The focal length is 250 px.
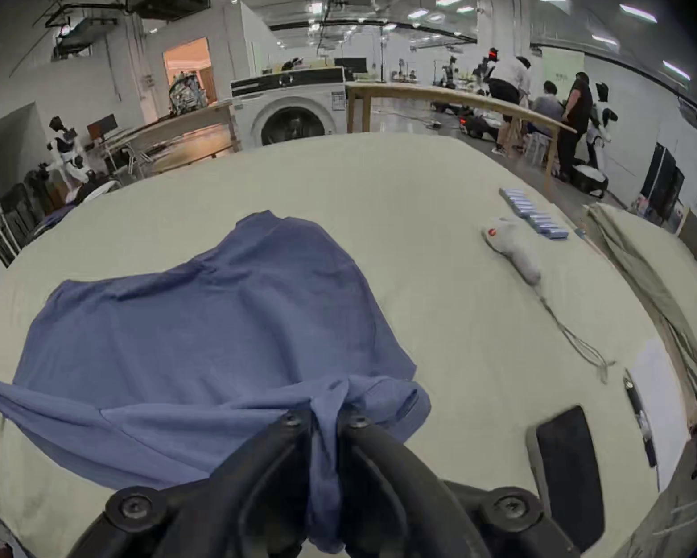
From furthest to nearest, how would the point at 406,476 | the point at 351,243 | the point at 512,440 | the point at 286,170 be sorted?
1. the point at 286,170
2. the point at 351,243
3. the point at 512,440
4. the point at 406,476

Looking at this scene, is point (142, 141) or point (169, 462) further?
point (142, 141)

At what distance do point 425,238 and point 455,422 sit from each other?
10.35 inches

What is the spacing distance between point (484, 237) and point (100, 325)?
24.71 inches

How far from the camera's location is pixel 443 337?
253mm

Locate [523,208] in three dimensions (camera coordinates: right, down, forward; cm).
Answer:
(37.6, -15.3, 45.2)

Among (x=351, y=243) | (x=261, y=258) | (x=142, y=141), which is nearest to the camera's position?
(x=261, y=258)

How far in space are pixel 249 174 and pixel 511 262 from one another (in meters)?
0.620

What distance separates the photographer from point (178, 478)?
0.113m

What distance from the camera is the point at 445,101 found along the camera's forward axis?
1.174 metres

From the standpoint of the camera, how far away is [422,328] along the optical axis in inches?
10.31

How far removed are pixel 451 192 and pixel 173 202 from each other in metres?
0.657

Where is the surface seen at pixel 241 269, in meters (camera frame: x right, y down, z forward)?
(-0.136, -0.013, 0.303)

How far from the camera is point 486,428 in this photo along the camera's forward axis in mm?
182

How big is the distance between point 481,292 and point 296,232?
25.4 cm

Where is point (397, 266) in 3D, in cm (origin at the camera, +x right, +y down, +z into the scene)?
(6.5, -1.7, 33.0)

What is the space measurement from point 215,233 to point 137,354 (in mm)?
248

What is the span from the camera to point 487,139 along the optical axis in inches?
127.75

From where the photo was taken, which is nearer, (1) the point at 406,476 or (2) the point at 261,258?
(1) the point at 406,476

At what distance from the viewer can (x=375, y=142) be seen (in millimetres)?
766

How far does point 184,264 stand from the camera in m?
0.301

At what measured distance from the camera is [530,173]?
7.828 ft

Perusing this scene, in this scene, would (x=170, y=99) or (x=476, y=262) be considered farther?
(x=170, y=99)
